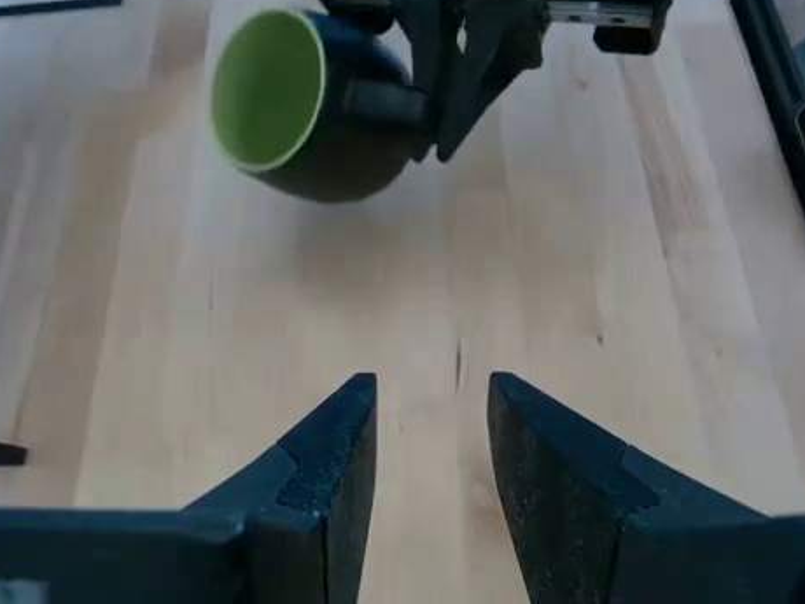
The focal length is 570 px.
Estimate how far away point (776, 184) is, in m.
0.374
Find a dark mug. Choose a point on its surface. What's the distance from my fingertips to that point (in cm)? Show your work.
Where the fingertips would meet: at (430, 394), depth ≈ 11.0 cm
Dark mug: at (321, 114), depth ≈ 26.1 cm
Ahead = object depth − fingertip depth = 26.1 − 11.0 = 15.1 cm
Right of the fingertips ≈ -3.6 cm
Down from the fingertips ≈ -10.2 cm
Distance = √(ahead² + right² + down²) = √(15.1² + (-3.6)² + (-10.2)²) = 18.6 cm
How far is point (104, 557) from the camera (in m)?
0.035
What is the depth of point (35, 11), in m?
0.513
